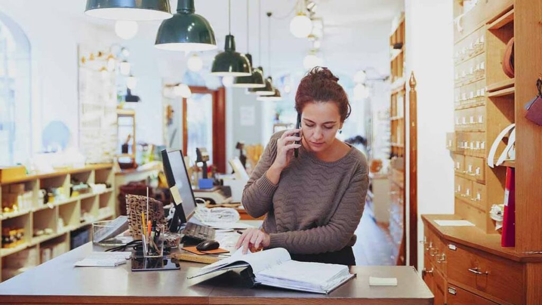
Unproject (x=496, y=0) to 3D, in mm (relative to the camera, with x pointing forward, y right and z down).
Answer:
(3707, 1312, -885)

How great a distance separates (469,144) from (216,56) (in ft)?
6.50

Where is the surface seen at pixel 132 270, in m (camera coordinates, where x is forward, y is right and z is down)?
(2.52, -0.55, 0.47)

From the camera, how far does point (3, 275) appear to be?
6.20m

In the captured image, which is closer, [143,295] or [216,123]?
[143,295]

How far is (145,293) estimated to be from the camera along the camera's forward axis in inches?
85.1

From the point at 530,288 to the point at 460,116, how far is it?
179 cm

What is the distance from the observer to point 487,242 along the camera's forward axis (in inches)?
140

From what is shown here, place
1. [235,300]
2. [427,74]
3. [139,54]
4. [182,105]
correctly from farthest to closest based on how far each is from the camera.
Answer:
[182,105] > [139,54] > [427,74] > [235,300]

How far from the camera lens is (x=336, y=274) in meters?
2.27

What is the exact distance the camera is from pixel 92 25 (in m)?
9.14

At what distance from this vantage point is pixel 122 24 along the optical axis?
6070mm

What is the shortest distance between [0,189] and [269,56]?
28.1 ft

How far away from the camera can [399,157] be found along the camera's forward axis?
8.52m

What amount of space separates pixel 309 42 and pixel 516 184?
342 inches

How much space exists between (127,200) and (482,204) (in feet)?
7.38

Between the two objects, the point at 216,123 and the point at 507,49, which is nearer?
the point at 507,49

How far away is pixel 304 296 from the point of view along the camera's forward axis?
6.98 feet

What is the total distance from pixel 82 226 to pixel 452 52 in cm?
497

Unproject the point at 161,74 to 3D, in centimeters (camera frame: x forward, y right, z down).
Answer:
(1249, -215, -152)

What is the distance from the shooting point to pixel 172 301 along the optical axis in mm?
2111

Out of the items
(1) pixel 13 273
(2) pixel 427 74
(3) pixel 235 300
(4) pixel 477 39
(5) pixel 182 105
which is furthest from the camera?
(5) pixel 182 105

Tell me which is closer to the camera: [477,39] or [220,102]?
[477,39]
